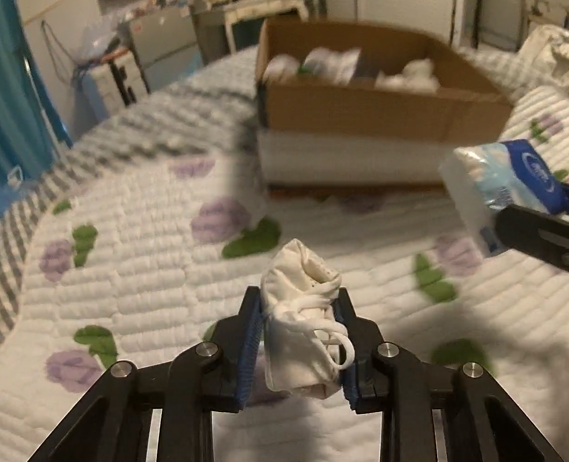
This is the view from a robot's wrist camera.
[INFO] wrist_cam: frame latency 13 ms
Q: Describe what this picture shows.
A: A black gripper holds a small cream-coloured cloth bundle over a white quilted cover with purple flowers and green leaves, with an open box of items behind it and a blue and white package at the right.
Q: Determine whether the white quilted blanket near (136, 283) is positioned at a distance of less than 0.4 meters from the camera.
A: Yes
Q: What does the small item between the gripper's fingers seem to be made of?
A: Cream-coloured fabric
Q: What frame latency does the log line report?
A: The log line reports a frame latency of 13 ms.
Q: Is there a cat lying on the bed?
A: No, there is no cat on the bed.
